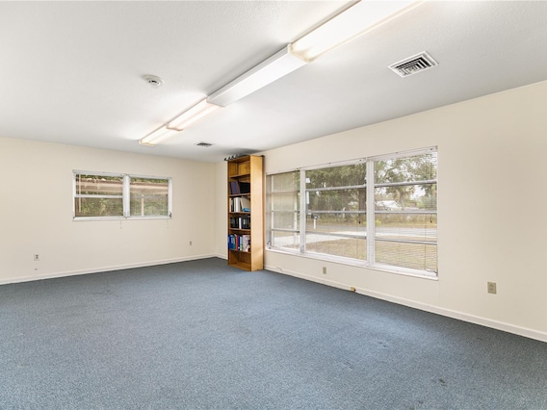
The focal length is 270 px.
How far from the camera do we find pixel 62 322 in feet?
10.4

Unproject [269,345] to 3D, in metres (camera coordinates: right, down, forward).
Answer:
(-0.04, 1.33, 2.59)

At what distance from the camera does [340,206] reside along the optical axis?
15.1ft

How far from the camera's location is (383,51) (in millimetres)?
2104

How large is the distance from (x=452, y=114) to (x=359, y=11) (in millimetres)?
2275

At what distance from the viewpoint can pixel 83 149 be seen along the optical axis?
18.2 feet

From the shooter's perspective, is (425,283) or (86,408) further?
(425,283)

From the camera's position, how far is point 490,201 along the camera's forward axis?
295 centimetres

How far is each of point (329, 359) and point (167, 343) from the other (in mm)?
1538

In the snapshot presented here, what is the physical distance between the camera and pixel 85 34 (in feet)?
6.36

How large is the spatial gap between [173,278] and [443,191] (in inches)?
181

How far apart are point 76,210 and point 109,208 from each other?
569 mm

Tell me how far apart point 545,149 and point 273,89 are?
272 centimetres

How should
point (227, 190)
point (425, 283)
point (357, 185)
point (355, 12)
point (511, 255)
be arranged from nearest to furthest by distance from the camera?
point (355, 12) < point (511, 255) < point (425, 283) < point (357, 185) < point (227, 190)

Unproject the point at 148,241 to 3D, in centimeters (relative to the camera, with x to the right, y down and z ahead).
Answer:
(-285, 83, 636)

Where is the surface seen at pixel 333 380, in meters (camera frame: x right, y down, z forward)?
(0.45, 1.32, 2.05)

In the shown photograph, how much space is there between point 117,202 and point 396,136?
18.4ft

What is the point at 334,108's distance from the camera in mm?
3352

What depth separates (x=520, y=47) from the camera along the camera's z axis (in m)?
2.06

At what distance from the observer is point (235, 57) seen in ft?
7.26

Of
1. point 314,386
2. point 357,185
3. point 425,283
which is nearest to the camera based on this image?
point 314,386

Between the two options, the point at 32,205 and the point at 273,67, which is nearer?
the point at 273,67
